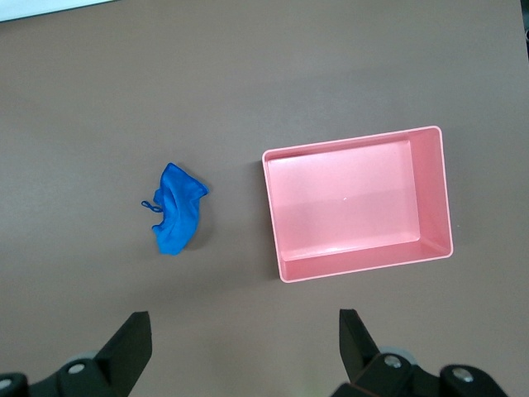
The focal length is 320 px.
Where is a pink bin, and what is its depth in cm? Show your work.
Pixel: (359, 204)
Edge pixels: (272, 217), (446, 191)
Apparent size = sqrt((446 - 272)^2 + (217 - 191)^2) = 176 px
True size ≈ 33.3 cm
Distance from the camera = focal length * true size / apparent size = 320 * 33.3 / 176 = 60.5 cm
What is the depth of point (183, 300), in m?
0.691
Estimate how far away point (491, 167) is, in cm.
67.1
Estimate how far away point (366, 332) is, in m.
0.126
